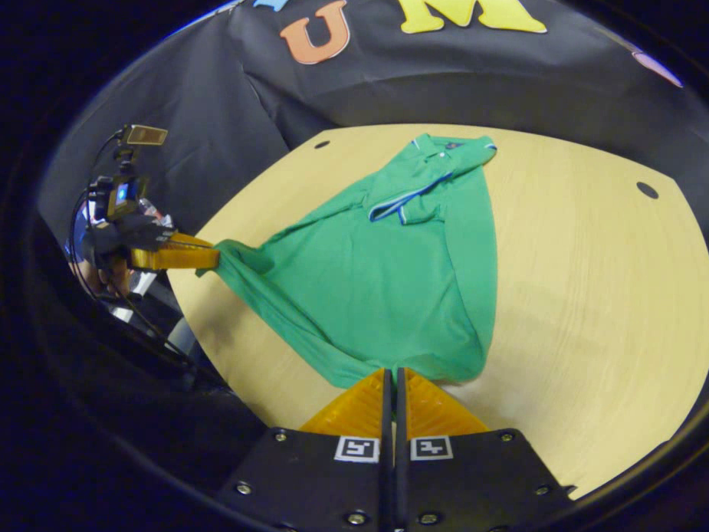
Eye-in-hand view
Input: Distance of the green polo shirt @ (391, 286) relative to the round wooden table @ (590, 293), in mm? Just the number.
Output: 222
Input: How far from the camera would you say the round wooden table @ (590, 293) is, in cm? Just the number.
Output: 16.2
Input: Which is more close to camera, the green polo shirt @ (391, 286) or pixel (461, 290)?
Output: pixel (461, 290)
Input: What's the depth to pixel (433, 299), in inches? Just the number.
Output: 9.1
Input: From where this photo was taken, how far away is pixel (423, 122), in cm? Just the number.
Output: 56.4
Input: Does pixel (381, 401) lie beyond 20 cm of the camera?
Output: No.
